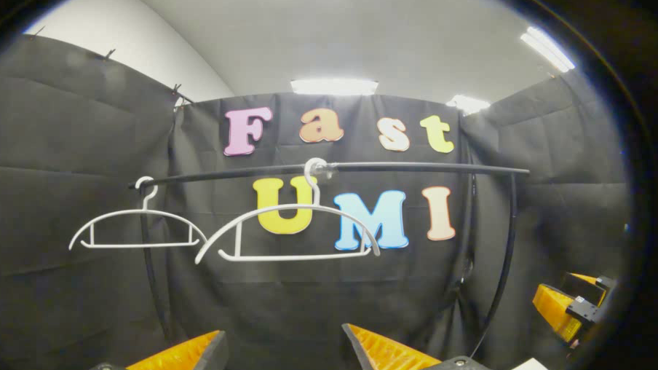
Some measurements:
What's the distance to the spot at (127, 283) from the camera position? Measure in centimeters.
64.7 cm

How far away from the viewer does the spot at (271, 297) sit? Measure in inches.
38.0 in

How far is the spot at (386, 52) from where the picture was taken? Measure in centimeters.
234.7 cm

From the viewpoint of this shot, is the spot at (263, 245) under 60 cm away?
No

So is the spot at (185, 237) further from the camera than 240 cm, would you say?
No

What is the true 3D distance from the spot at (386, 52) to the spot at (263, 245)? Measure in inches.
108.5 in

